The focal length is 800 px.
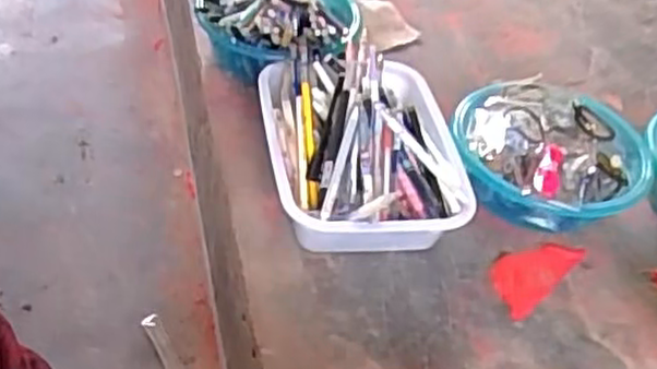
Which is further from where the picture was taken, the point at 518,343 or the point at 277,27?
the point at 277,27

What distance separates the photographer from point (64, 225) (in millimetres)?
1123

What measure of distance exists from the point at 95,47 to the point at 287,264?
29.66 inches

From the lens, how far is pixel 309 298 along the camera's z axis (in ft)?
2.80

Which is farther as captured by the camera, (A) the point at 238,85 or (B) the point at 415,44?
(B) the point at 415,44

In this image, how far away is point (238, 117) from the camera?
1072 mm

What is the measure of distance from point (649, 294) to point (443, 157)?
27.1cm

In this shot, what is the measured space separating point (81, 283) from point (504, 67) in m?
0.68

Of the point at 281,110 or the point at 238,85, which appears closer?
the point at 281,110

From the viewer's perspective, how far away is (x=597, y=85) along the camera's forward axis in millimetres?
1236

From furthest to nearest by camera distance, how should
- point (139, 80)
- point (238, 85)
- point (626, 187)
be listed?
point (139, 80)
point (238, 85)
point (626, 187)

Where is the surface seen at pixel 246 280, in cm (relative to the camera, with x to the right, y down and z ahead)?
(-9.0, 10.4, 86.2)

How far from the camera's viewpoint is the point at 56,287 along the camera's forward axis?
40.79 inches

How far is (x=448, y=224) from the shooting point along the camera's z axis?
0.88 meters

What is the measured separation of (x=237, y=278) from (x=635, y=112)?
2.181 feet

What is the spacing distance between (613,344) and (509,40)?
1.812 feet

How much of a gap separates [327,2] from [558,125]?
374mm

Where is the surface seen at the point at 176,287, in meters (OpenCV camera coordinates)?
(-0.208, 0.141, 1.076)

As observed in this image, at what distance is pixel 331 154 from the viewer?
891 mm

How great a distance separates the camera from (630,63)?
1.29m

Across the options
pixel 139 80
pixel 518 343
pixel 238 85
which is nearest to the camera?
pixel 518 343

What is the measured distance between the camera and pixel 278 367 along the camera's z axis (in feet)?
2.57

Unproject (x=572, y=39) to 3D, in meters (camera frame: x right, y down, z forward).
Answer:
(0.368, -0.220, 1.316)
